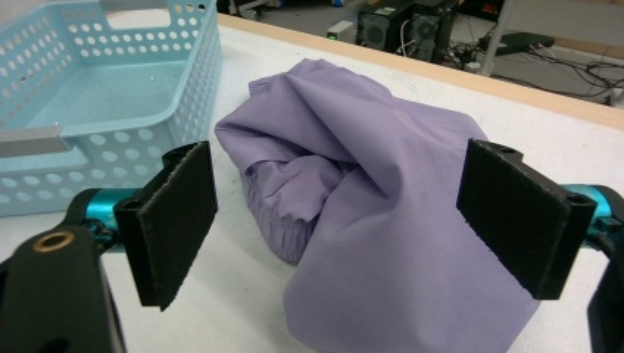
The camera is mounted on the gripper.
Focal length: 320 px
For the surface at (592, 237) versus the surface at (621, 172), the deeper object is the surface at (621, 172).
In camera coordinates, the surface at (240, 208) has a depth of 25.3 cm.
In the real scene, the surface at (161, 16) and the cloth at (368, 169) are separated by 59.6 cm, point to point.
The distance between the lens and the cloth at (368, 169) is 16.5 cm.
